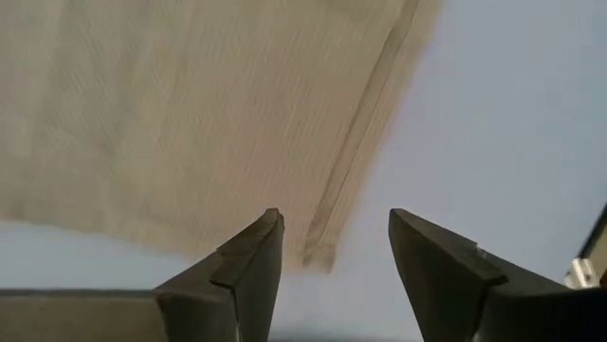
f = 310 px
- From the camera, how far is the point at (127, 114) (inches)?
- 6.1 in
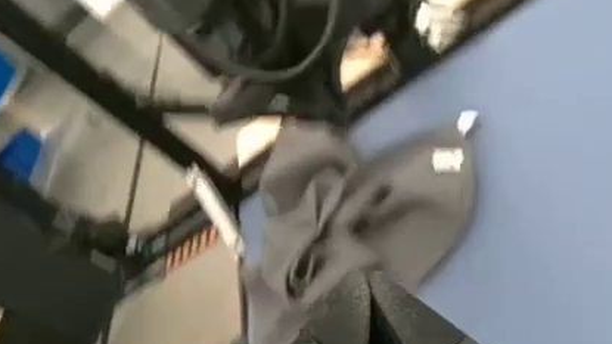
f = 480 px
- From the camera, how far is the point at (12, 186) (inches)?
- 29.8 in
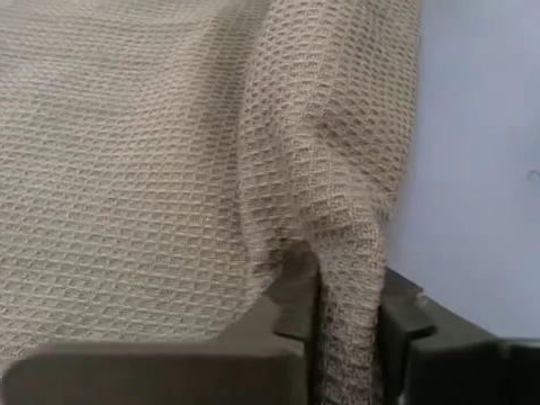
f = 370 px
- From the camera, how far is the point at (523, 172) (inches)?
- 3.7 in
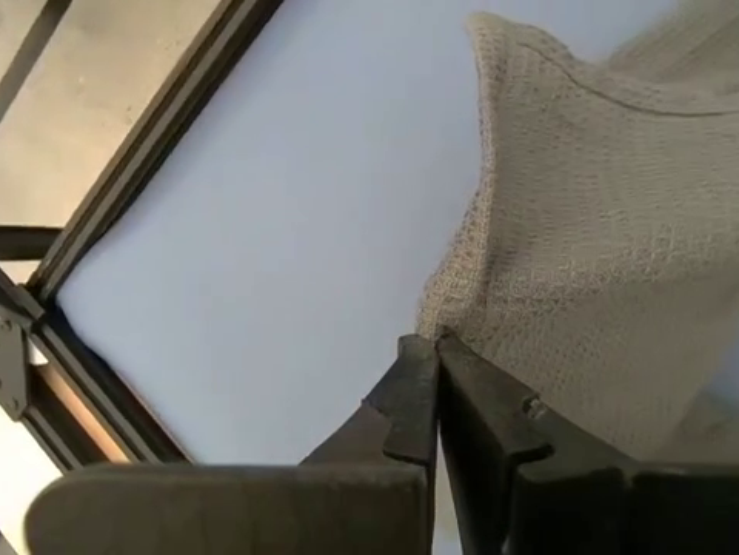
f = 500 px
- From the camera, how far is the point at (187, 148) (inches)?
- 12.4 in
